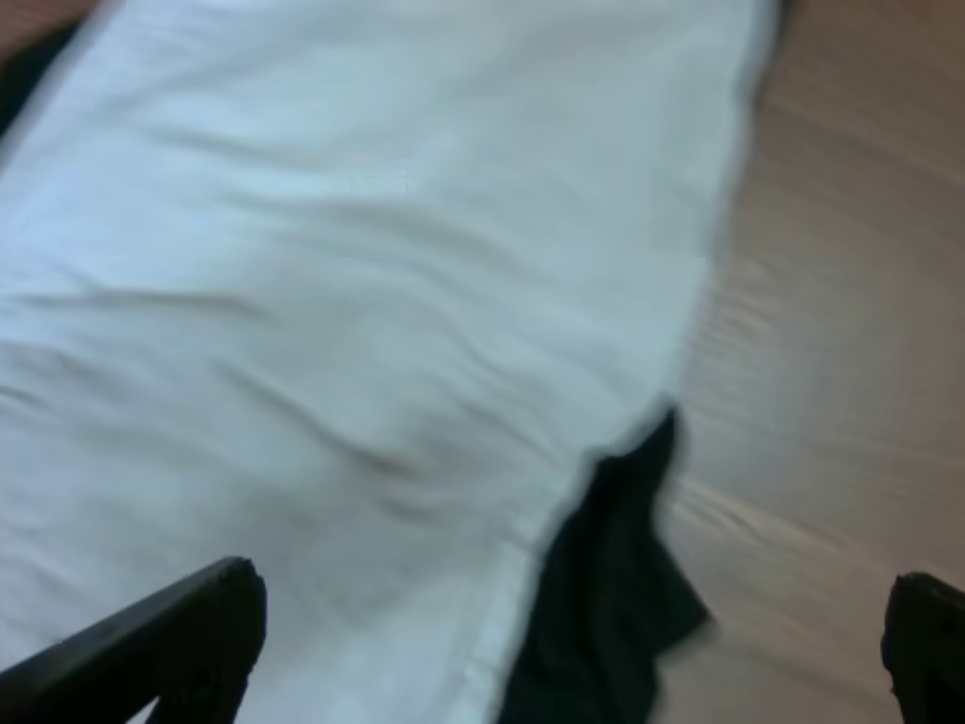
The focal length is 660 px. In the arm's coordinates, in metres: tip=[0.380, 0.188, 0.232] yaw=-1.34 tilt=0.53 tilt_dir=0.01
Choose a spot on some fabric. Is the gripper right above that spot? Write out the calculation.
Fabric: pixel (324, 298)
Where the gripper would land: (520, 462)
Offset right in the picture: about -0.083 m
Offset up in the picture: about 0.069 m
Picture right, in the arm's axes = (cos(yaw), sin(yaw)) = (cos(-1.34), sin(-1.34)) = (0.229, -0.973)
Picture up, in the arm's axes = (-sin(yaw), cos(yaw)) = (0.973, 0.229)
Move = offset right * picture right + offset up * picture up = -0.083 * (0.229, -0.973) + 0.069 * (0.973, 0.229) = (0.048, 0.097) m
Target = tip + move = (0.380, 0.188) + (0.048, 0.097) = (0.428, 0.285) m
Length of the move = sqrt(0.048^2 + 0.097^2) = 0.108 m
Lined up (within 0.02 m)? 0.108 >= 0.02, so no
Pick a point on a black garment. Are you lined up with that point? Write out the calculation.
Black garment: pixel (620, 610)
Where the gripper would land: (520, 462)
Offset right in the picture: about 0.051 m
Offset up in the picture: about -0.074 m
Picture right, in the arm's axes = (cos(yaw), sin(yaw)) = (cos(-1.34), sin(-1.34)) = (0.229, -0.973)
Picture up, in the arm's axes = (-sin(yaw), cos(yaw)) = (0.973, 0.229)
Move = offset right * picture right + offset up * picture up = 0.051 * (0.229, -0.973) + (-0.074) * (0.973, 0.229) = (-0.060, -0.067) m
Target = tip + move = (0.380, 0.188) + (-0.060, -0.067) = (0.320, 0.121) m
Length of the move = sqrt((-0.060)^2 + (-0.067)^2) = 0.090 m
Lined up (within 0.02 m)? 0.090 >= 0.02, so no
